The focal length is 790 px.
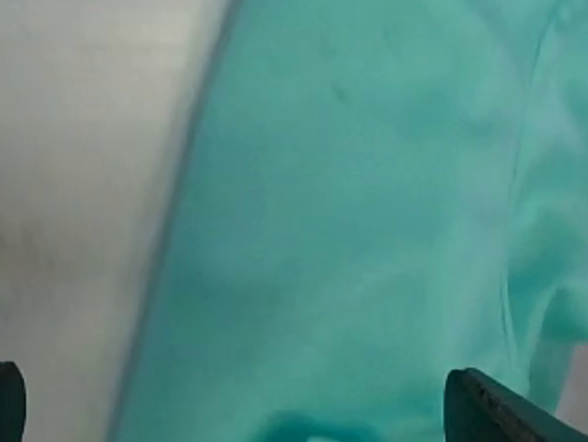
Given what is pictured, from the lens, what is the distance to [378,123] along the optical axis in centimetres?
21.7

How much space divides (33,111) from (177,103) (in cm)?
3.6

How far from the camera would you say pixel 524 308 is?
0.292 m

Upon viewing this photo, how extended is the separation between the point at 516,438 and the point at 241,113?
10.9 cm

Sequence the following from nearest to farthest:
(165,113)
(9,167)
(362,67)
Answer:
(9,167) < (165,113) < (362,67)

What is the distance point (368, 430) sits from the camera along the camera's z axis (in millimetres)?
234

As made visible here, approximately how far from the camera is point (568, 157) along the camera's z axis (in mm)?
304

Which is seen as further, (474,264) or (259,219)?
(474,264)

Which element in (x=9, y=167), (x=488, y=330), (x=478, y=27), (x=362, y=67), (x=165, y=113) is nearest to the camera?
(x=9, y=167)

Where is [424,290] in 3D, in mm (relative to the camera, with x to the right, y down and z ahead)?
(40, 21, 242)

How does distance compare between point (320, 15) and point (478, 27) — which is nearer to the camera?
point (320, 15)

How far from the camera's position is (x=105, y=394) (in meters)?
0.186

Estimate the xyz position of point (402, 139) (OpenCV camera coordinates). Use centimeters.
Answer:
(3.0, -2.2, 22.5)

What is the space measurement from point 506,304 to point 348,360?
3.12 inches

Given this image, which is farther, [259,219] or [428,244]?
[428,244]

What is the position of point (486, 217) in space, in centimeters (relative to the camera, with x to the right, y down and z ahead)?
(6.2, -0.1, 25.9)

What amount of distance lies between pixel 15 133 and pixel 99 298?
43mm

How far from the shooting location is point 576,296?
30.3 cm

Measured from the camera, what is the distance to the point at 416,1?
0.219 metres

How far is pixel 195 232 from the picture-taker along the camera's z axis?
7.45 inches

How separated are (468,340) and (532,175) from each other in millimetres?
65

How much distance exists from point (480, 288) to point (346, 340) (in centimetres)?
6.2

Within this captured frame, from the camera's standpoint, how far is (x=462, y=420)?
0.135 m
